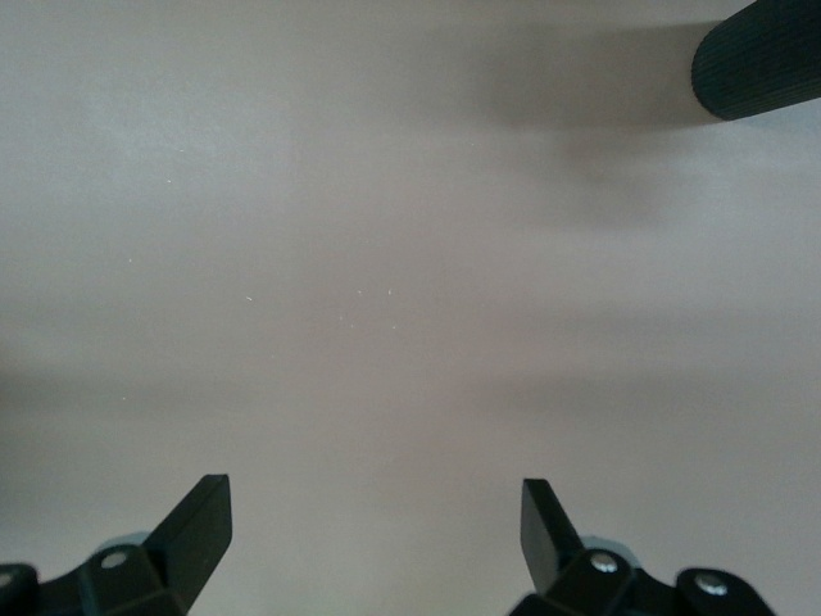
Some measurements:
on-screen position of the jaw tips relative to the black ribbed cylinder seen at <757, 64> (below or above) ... Below.
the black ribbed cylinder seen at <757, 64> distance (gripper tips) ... 44.9 cm.
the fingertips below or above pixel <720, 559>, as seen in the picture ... Above.
